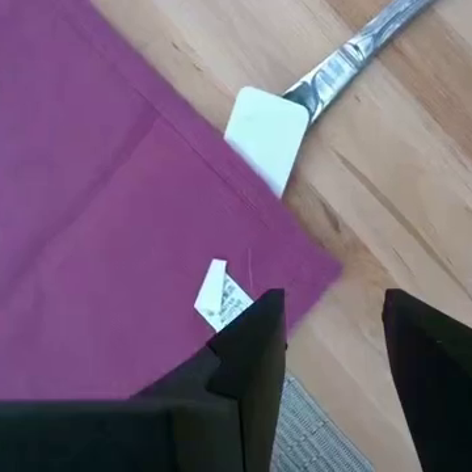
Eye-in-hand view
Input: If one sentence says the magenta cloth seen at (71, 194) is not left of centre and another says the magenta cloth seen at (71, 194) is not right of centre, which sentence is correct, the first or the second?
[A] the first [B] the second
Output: B
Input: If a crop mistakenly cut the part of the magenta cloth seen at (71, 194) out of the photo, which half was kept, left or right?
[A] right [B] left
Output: A
